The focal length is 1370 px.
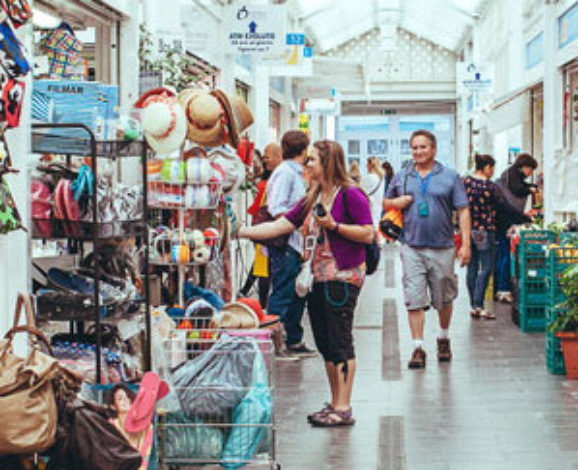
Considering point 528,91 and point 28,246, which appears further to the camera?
point 528,91

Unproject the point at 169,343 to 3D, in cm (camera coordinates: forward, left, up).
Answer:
(604, 52, -48)

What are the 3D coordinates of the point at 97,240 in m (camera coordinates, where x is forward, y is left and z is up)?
(5.27, 0.72, -0.02)

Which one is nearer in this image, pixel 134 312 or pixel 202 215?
pixel 134 312

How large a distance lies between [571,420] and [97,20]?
3595 millimetres

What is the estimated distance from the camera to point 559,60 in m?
14.1

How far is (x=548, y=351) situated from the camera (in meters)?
9.12

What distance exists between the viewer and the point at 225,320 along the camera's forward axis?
632cm

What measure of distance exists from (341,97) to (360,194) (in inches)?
1098

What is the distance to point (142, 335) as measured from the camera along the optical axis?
6195 mm

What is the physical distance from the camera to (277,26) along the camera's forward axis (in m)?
13.4

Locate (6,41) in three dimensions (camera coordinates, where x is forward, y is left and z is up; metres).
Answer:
(5.16, 1.03, 0.71)

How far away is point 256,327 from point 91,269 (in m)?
0.90

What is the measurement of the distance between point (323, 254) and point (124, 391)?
2334mm

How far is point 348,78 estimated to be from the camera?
33.9 meters

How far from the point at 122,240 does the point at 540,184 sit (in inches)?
409

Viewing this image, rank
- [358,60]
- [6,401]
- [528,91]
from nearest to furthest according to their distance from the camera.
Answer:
[6,401], [528,91], [358,60]

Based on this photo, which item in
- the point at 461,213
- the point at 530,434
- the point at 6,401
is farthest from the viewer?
the point at 461,213

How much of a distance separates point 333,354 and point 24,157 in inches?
88.1

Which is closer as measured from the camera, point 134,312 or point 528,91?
point 134,312

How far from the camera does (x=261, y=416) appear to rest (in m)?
5.87

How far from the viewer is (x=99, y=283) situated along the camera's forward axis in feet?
17.8

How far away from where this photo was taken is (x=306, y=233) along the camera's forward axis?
23.9 feet
